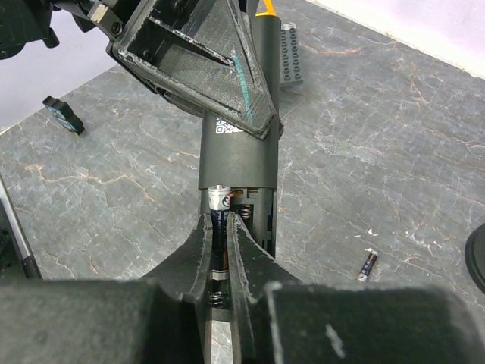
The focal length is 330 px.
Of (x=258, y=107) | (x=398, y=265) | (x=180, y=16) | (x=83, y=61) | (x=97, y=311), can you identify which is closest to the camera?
(x=97, y=311)

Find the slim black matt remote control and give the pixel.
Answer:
(238,151)

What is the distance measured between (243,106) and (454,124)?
46.4cm

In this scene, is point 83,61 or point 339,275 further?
point 83,61

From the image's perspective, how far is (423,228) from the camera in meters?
0.413

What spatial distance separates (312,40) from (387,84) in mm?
176

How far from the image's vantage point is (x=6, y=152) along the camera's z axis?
57.1 cm

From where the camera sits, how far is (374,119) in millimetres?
515

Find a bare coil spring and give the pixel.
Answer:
[242,213]

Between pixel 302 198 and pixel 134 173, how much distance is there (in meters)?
0.261

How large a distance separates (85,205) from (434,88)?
579 millimetres

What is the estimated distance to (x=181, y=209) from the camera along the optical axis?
0.465 m

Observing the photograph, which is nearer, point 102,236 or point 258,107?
point 258,107

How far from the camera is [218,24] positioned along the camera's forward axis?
163mm

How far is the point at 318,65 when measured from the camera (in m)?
0.598

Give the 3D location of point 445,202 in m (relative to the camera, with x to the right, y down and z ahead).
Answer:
(0.257, 0.026, 0.429)

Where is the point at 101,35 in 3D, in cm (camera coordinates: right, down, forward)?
(-29.6, -30.6, 66.4)

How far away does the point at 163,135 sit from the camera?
0.547m

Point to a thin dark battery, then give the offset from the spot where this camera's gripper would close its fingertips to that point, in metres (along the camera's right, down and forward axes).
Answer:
(220, 203), offset (0.000, -0.008, -0.007)

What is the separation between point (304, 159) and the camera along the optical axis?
0.489 meters
